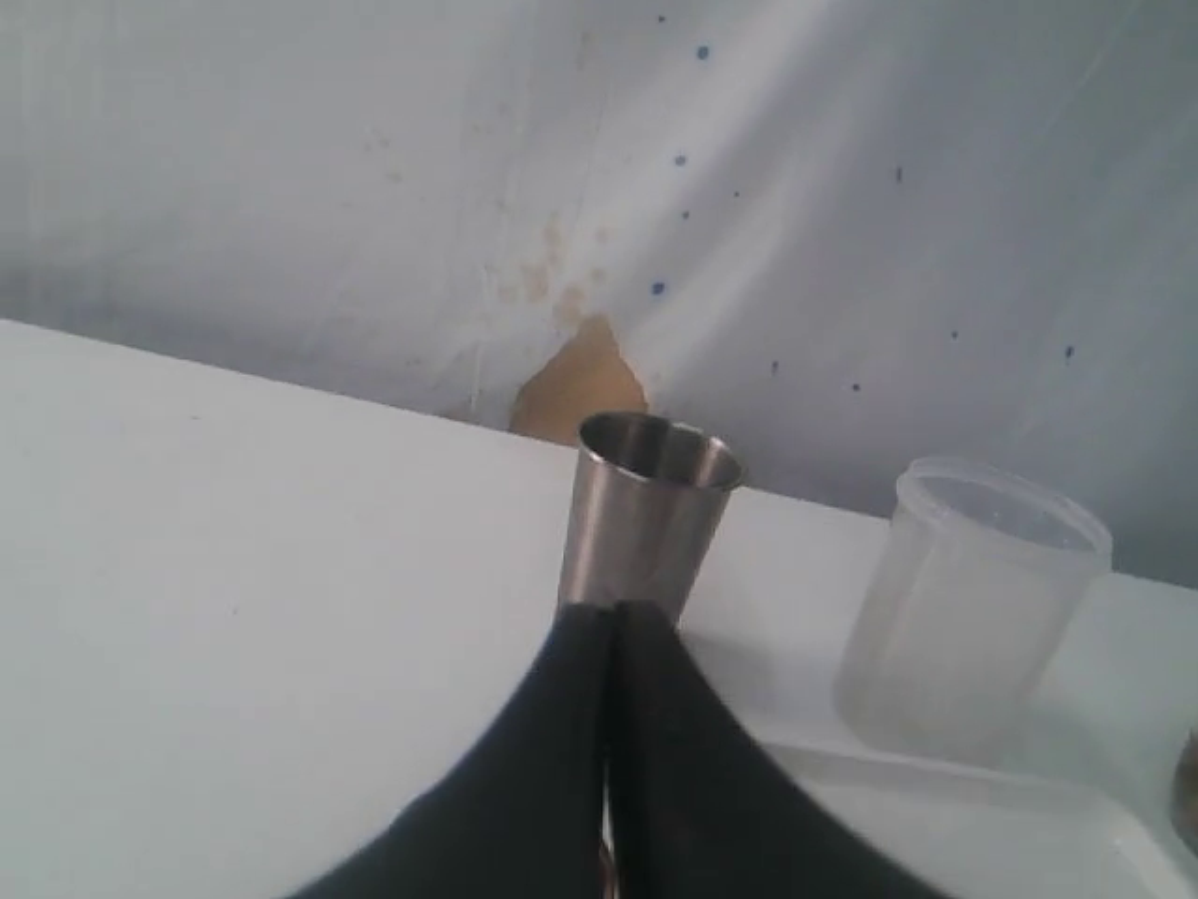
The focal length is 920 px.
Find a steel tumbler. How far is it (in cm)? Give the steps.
Position in the image: (648, 508)
Edges: (572, 505), (717, 524)
Size in pixels = sqrt((717 - 572)**2 + (524 - 505)**2) = 146 px
True size ~ 7.1 cm
Depth = focal length * true size / size in pixels = 920 * 7.1 / 146 = 44.7 cm
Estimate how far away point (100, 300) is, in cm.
80.4
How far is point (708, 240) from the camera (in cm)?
75.4
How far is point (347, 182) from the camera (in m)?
0.76
